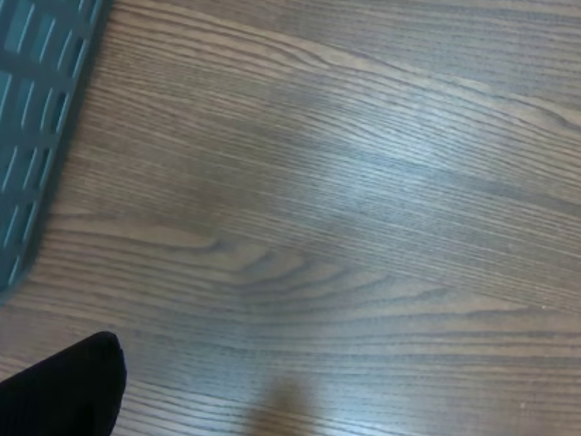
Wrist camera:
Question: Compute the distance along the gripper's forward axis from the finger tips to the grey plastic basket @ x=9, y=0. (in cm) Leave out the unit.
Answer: 15

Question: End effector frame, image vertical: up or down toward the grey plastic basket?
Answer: up

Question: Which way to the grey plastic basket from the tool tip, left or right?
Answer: left

